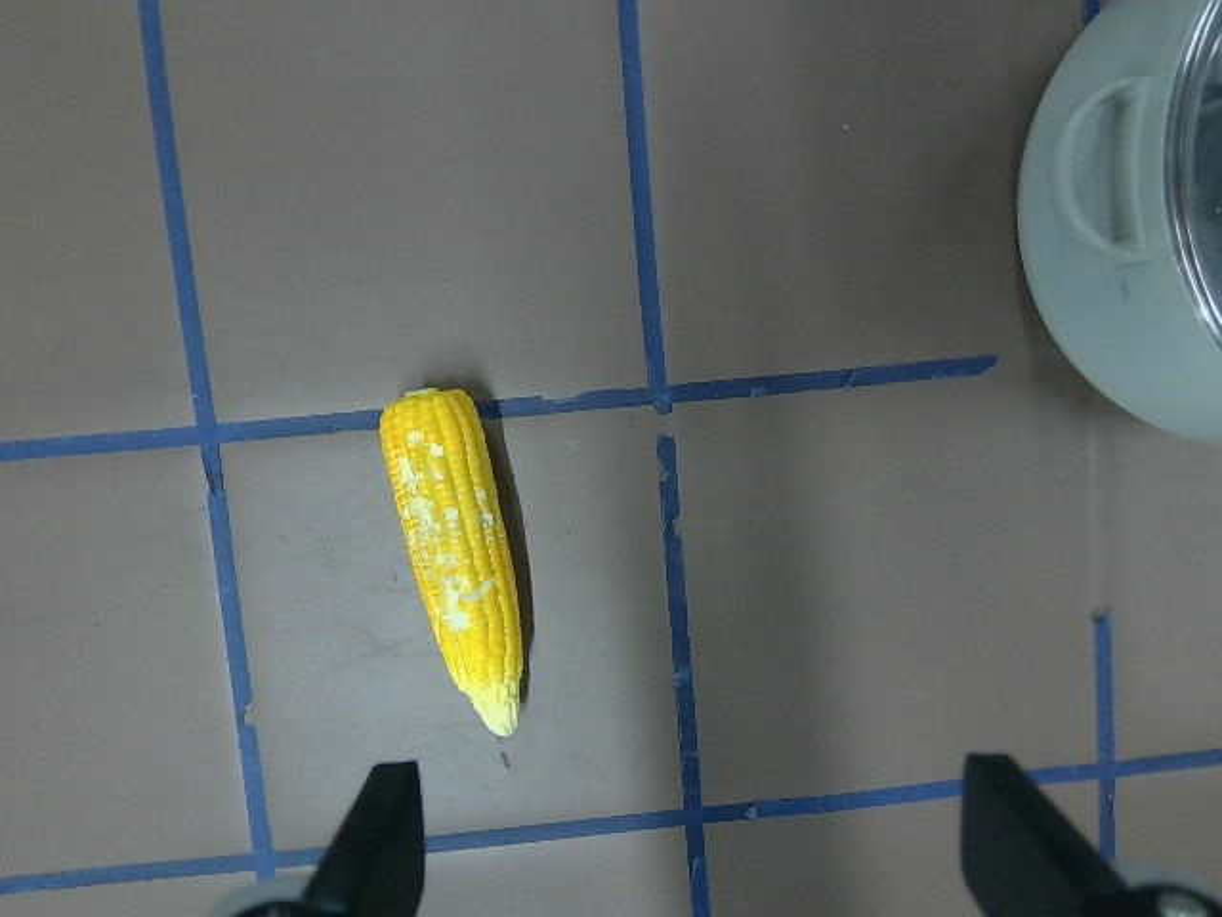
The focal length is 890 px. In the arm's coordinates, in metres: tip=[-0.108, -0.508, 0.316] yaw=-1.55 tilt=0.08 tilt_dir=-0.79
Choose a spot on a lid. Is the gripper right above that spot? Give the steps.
Lid: pixel (1194, 132)
Where the gripper would land: (609, 534)
Error right in the image ≈ 0.224 m
Error up in the image ≈ 0.170 m
Image right, in the arm's axes = (cos(yaw), sin(yaw)) = (cos(-1.55), sin(-1.55)) = (0.021, -1.000)
Image up, in the arm's axes = (-sin(yaw), cos(yaw)) = (1.000, 0.021)
Move = error right × image right + error up × image up = 0.224 × (0.021, -1.000) + 0.170 × (1.000, 0.021) = (0.175, -0.220) m
New position = tip + move = (-0.108, -0.508) + (0.175, -0.220) = (0.067, -0.728) m
Distance to move = √(0.175² + (-0.220)²) = 0.281 m
Lined up (within 0.02 m)? 0.281 ≥ 0.02, so no
